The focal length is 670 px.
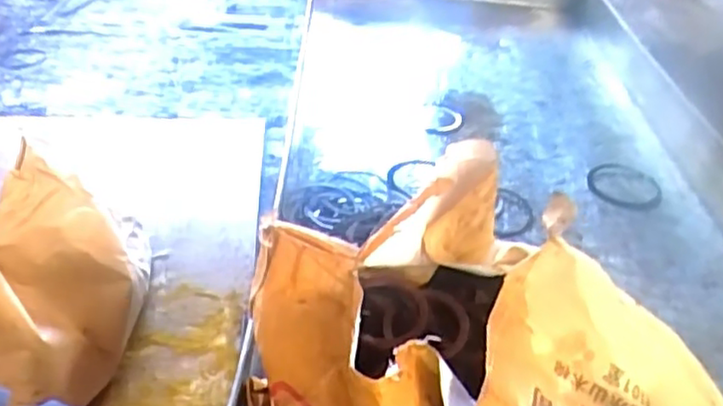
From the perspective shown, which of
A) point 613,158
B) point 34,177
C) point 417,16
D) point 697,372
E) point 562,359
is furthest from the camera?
point 417,16

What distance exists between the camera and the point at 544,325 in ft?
1.98

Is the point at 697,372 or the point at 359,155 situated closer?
the point at 697,372

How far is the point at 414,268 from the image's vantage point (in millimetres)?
741

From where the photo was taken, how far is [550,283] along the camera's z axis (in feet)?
2.00

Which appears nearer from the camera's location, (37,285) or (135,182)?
(37,285)

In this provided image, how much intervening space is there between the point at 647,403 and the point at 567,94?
0.88 metres

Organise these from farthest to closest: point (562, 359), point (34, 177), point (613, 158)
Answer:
point (613, 158) > point (34, 177) > point (562, 359)

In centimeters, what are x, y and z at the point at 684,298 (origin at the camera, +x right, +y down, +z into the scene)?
(44.0, 13.0, 96.2)

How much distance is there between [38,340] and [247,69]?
3.219ft

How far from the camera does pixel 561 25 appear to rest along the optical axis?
62.80 inches

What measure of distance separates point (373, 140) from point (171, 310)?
2.277ft

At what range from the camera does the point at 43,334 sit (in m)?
0.81

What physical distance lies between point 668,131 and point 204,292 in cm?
85.9

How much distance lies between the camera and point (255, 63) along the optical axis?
1616 mm

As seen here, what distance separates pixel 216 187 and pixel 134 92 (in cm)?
30.8

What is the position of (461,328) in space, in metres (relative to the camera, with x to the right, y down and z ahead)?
(0.100, 0.126, 0.690)

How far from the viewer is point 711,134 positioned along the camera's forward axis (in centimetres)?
115.6

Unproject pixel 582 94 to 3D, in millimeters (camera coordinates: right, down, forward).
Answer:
(441, -218, 1374)

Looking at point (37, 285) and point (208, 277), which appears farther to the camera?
point (208, 277)

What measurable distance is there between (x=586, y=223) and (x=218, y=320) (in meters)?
0.59

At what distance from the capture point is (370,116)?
5.110 ft

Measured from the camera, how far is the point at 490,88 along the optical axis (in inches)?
54.73
